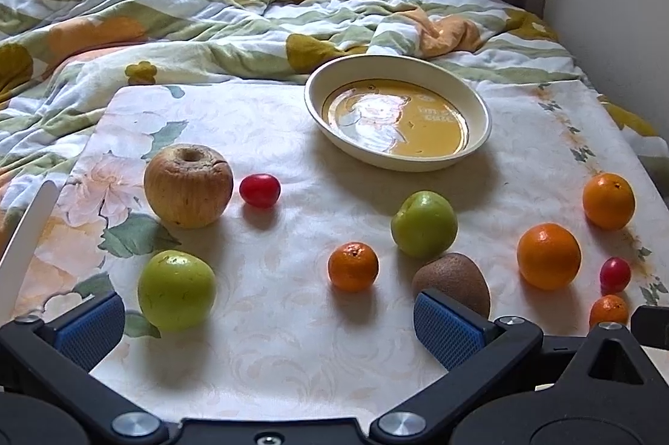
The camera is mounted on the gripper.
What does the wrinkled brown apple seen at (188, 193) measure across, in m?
approx. 0.068 metres
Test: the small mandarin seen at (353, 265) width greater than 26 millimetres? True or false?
true
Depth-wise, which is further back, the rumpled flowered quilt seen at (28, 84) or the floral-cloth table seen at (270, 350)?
the rumpled flowered quilt
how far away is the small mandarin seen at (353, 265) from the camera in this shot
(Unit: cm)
approx. 30.4 centimetres
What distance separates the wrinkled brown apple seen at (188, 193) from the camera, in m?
approx. 0.324 metres
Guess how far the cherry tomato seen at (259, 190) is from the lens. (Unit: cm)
approx. 36.8 centimetres
